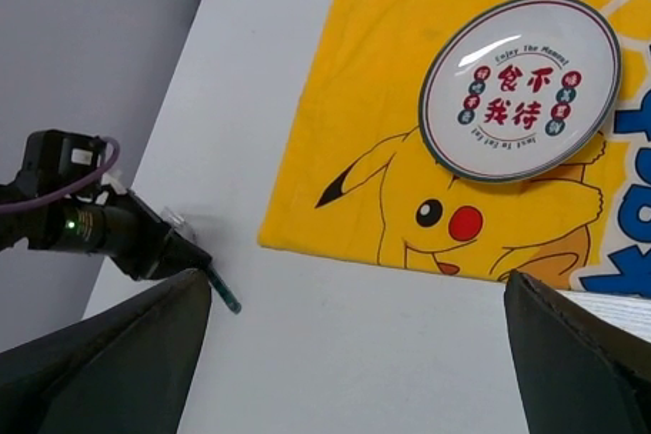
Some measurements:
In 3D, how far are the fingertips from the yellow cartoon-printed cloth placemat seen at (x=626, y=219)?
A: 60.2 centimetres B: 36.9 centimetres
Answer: B
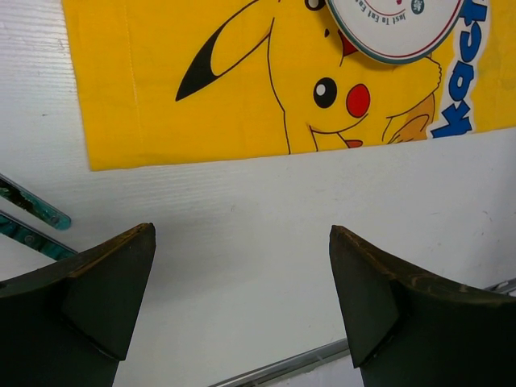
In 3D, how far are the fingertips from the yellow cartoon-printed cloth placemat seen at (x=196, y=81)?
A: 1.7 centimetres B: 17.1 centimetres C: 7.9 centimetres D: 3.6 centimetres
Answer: B
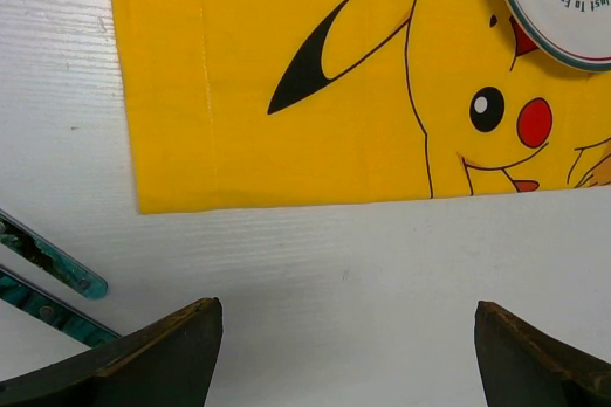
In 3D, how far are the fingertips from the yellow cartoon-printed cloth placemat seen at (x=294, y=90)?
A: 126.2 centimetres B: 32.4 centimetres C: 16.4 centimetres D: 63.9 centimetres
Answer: C
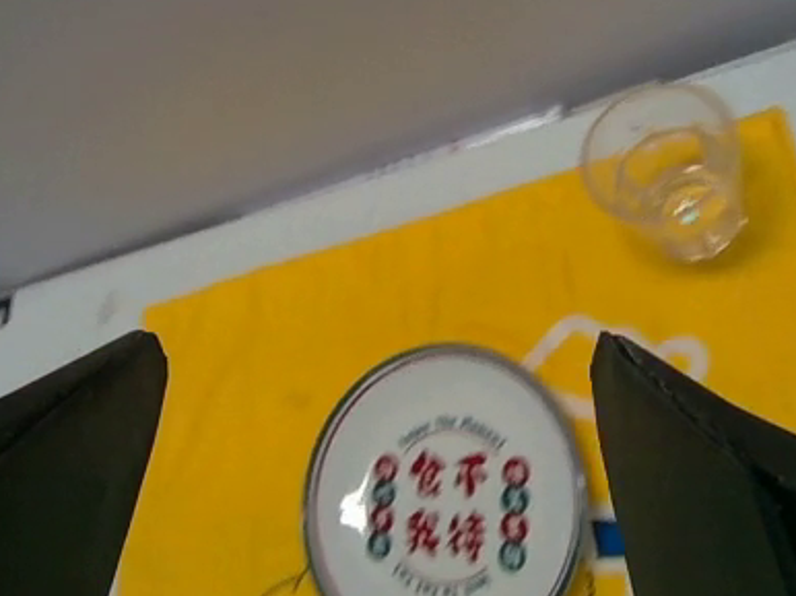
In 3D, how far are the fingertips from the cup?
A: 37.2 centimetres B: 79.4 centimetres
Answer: A
